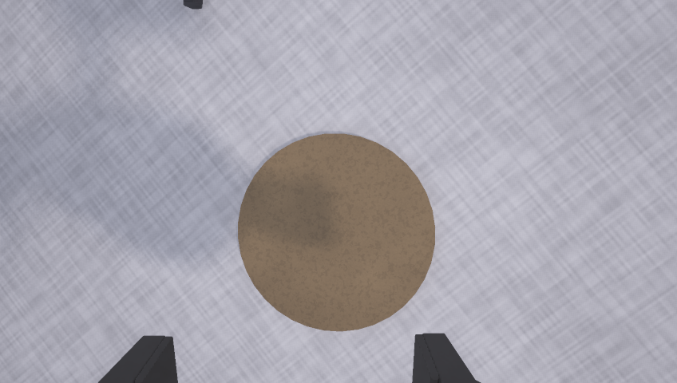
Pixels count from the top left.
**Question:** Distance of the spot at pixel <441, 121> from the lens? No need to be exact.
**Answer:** 19 centimetres

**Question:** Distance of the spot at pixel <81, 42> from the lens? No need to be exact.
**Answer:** 21 centimetres

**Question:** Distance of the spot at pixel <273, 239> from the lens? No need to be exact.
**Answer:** 20 centimetres

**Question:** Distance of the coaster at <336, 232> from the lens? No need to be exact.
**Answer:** 19 centimetres

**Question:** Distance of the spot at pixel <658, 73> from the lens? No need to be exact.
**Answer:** 17 centimetres

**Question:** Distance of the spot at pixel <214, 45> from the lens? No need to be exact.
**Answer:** 20 centimetres

